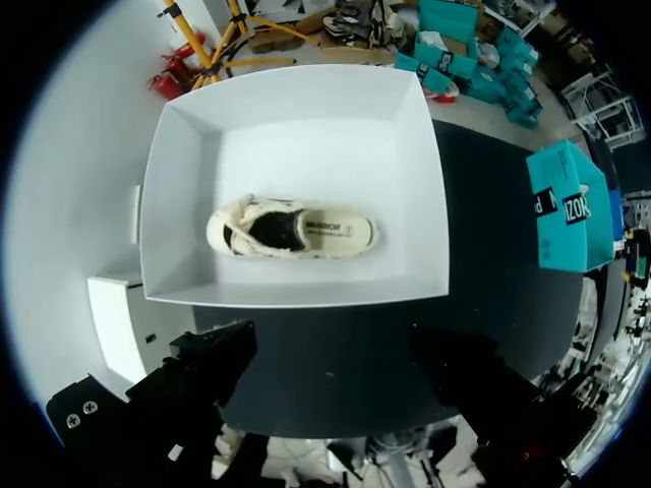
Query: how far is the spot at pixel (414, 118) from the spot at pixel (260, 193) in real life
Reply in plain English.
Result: That's roughly 10.6in.
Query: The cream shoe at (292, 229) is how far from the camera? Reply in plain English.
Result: Roughly 10.6in.
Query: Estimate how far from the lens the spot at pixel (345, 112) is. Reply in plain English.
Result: It's roughly 12.6in from the lens.
